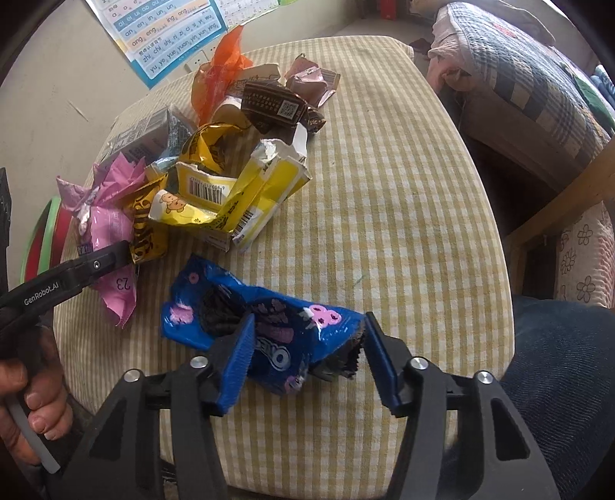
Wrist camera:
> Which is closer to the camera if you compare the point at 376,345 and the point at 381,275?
the point at 376,345
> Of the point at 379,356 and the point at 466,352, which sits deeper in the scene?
the point at 466,352
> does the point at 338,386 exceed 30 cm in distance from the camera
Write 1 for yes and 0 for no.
0
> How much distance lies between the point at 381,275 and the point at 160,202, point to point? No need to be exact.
15 cm
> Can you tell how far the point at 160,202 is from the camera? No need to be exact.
13 cm
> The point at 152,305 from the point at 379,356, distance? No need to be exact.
17 cm
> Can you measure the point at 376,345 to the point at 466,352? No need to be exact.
8 cm
